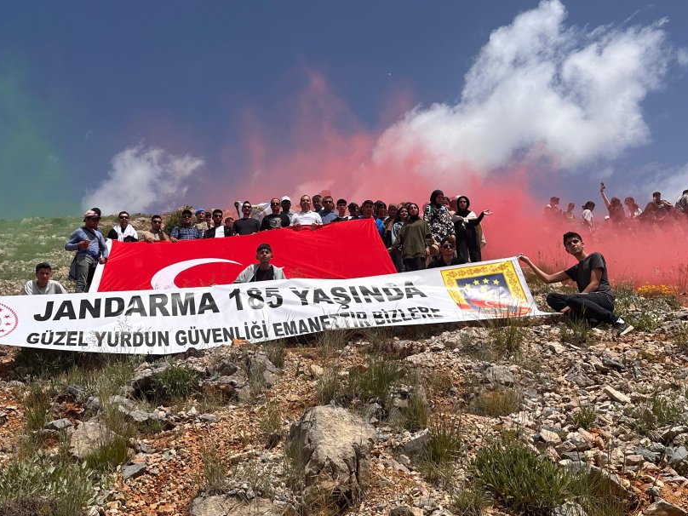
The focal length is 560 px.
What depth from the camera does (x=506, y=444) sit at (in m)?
4.50

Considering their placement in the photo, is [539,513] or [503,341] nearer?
[539,513]

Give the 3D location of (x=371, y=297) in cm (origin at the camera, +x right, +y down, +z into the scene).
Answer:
(40, 61, 874)

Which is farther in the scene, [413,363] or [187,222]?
[187,222]

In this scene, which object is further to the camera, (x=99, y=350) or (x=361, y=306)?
(x=361, y=306)

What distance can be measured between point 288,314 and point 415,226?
369 centimetres

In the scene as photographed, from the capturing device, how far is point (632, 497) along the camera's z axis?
13.6ft

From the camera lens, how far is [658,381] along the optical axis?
250 inches

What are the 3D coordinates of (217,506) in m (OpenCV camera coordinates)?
(-0.87, 1.71, 3.78)

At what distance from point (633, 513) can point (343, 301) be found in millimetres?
4995

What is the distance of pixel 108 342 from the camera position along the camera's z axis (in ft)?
22.7

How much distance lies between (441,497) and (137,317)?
5.00 m

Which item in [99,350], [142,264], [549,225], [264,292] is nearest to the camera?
[99,350]

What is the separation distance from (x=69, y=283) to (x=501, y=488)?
12044 mm

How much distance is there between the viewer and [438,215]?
37.5 ft

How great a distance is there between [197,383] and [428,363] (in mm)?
2732

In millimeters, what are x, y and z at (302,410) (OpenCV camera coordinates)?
(-419, 1503, 5500)

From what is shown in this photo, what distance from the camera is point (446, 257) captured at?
11.1 m

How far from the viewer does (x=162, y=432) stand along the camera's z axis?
5072 millimetres

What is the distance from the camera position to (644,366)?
6859mm

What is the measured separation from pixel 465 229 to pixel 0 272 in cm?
1459

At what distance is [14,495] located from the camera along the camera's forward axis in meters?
3.62

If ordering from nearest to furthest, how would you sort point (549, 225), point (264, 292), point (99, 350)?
1. point (99, 350)
2. point (264, 292)
3. point (549, 225)
